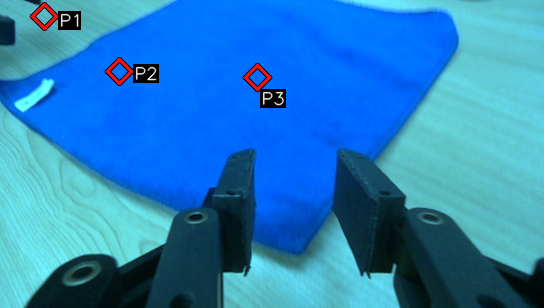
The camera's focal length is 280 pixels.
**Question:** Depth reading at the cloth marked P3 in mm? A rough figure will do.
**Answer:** Roughly 227 mm.

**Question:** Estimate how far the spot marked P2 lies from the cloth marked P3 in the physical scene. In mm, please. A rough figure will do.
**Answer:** ~128 mm

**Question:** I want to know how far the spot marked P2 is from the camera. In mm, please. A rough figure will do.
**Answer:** I'd say 251 mm.

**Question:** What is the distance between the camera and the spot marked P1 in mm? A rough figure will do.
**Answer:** Roughly 350 mm.

